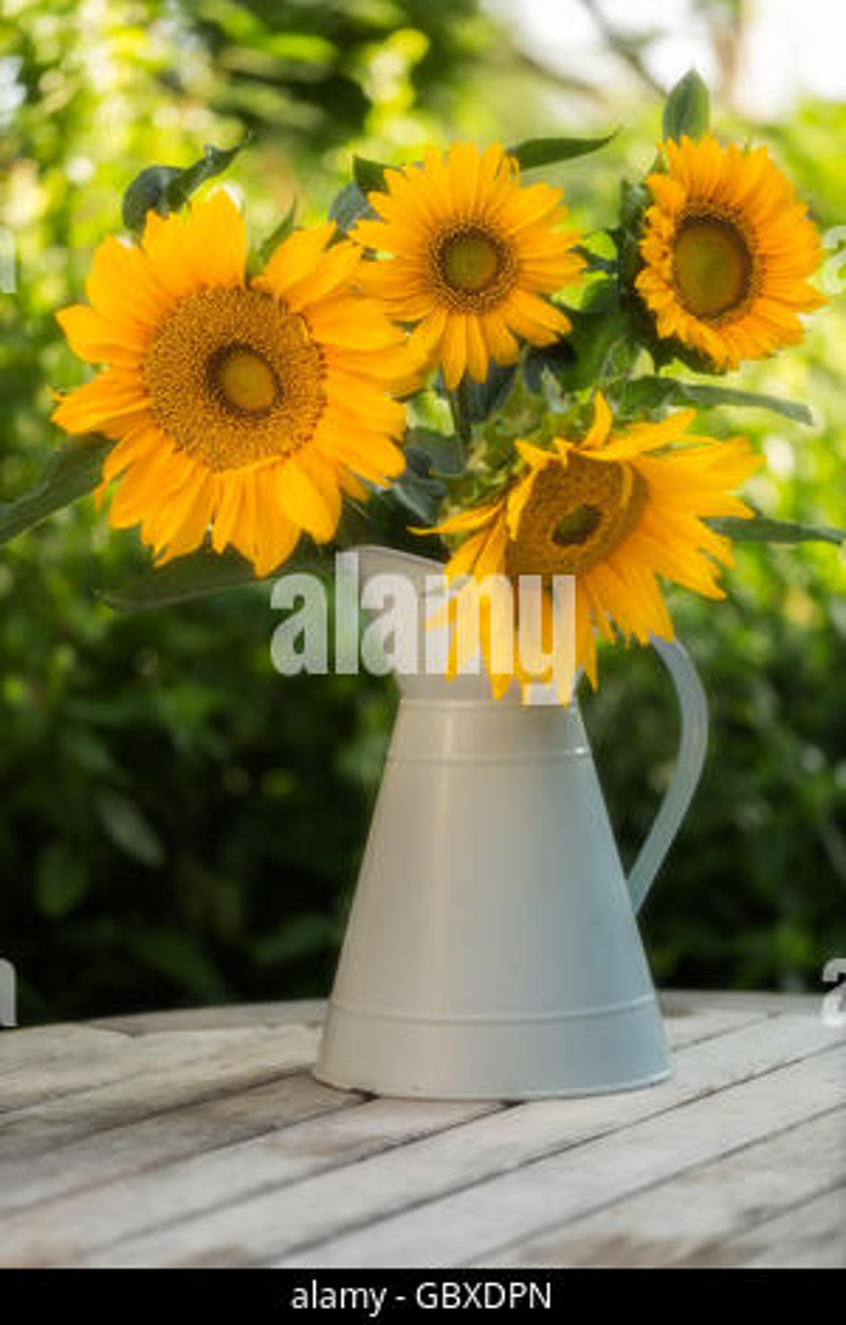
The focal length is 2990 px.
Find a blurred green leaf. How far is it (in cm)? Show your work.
Position in the image: (201, 579)
Edge pixels: (102, 599), (331, 556)
Size in pixels = sqrt((331 - 102)^2 + (599 - 556)^2) = 233 px
Physical size: about 11.0 cm
Depth = focal length * physical size / size in pixels = 2990 * 11.0 / 233 = 141.2 cm
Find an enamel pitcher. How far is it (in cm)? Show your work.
Position in the image: (497, 897)
Edge pixels: (441, 570), (486, 1095)
Size in pixels = sqrt((486 - 441)^2 + (1095 - 570)^2) = 527 px
Physical size: about 24.9 cm
Depth = focal length * physical size / size in pixels = 2990 * 24.9 / 527 = 141.3 cm
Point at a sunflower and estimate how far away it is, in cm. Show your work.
Position in the image: (235, 384)
Edge pixels: (148, 221), (317, 539)
Size in pixels = sqrt((317 - 148)^2 + (539 - 221)^2) = 360 px
Physical size: about 16.1 cm
Depth = focal length * physical size / size in pixels = 2990 * 16.1 / 360 = 133.7 cm
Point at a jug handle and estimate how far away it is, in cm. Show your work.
Position in the image: (681, 771)
Edge pixels: (635, 914), (686, 652)
Size in pixels = sqrt((686 - 635)^2 + (914 - 652)^2) = 267 px
Physical size: about 13.2 cm
Depth = focal length * physical size / size in pixels = 2990 * 13.2 / 267 = 147.8 cm
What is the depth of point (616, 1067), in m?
1.427
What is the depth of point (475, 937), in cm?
140.8
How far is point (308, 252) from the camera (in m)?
1.320
